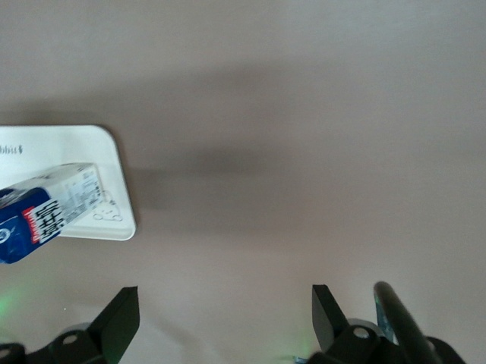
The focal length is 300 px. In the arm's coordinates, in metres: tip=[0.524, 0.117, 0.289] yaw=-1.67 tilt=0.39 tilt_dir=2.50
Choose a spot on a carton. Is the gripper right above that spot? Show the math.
Carton: pixel (46, 217)
Where the gripper would land: (277, 138)
Gap right in the picture ≈ -0.301 m
Gap up in the picture ≈ -0.090 m
Picture right, in the arm's axes = (cos(yaw), sin(yaw)) = (cos(-1.67), sin(-1.67)) = (-0.099, -0.995)
Picture up, in the arm's axes = (-sin(yaw), cos(yaw)) = (0.995, -0.099)
Move = gap right × picture right + gap up × picture up = -0.301 × (-0.099, -0.995) + (-0.090) × (0.995, -0.099) = (-0.060, 0.308) m
New position = tip + move = (0.524, 0.117) + (-0.060, 0.308) = (0.464, 0.425) m
Length of the move = √((-0.060)² + 0.308²) = 0.314 m
Lined up (within 0.02 m)? 0.314 ≥ 0.02, so no
